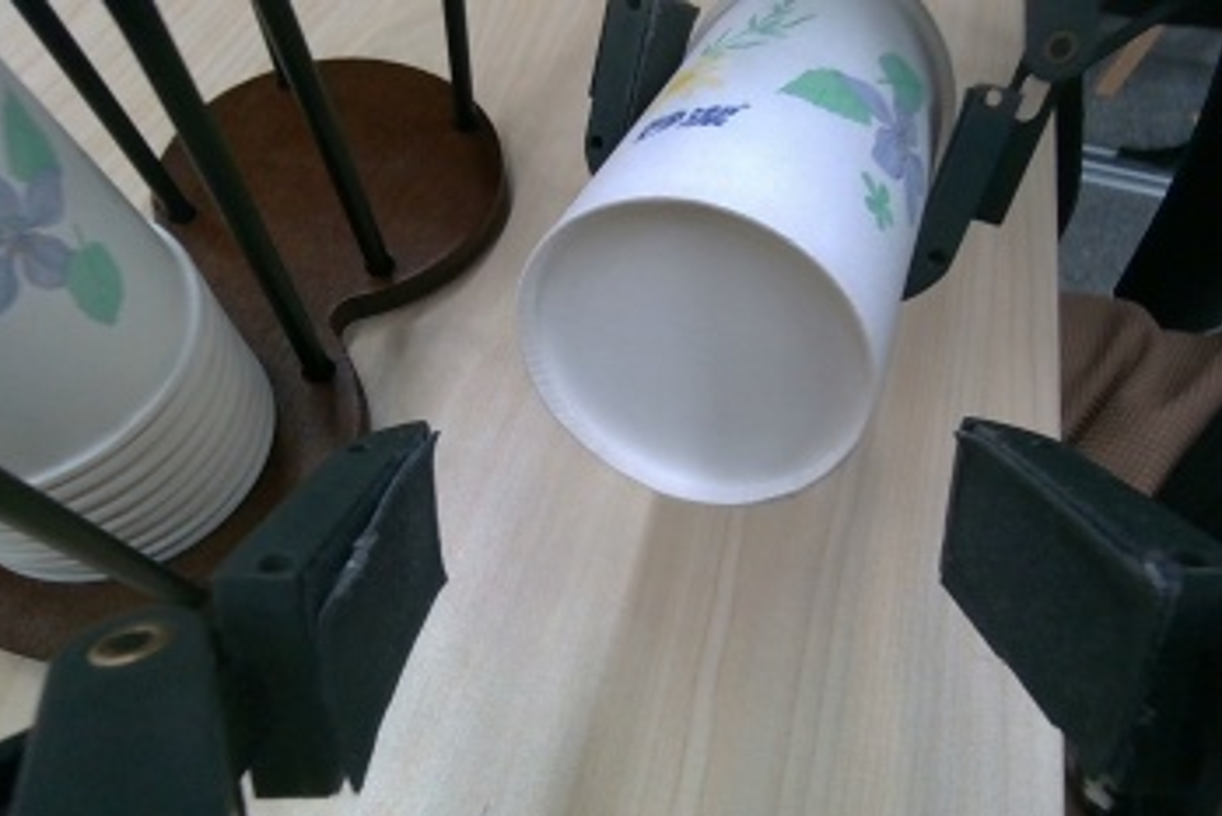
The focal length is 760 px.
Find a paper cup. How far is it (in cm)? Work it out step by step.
Position in the image: (716, 274)
Edge pixels: (582, 196), (905, 276)
Size in pixels = √((905 - 582)² + (276 - 196)²) = 333 px
Actual size ≈ 4.7 cm
Distance = focal length · actual size / size in pixels = 760 · 4.7 / 333 = 10.7 cm
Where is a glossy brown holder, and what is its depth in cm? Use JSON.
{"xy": [432, 166], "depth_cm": 24.1}
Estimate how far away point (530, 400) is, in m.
0.21
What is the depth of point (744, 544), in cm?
19.6
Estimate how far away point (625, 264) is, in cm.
10.7
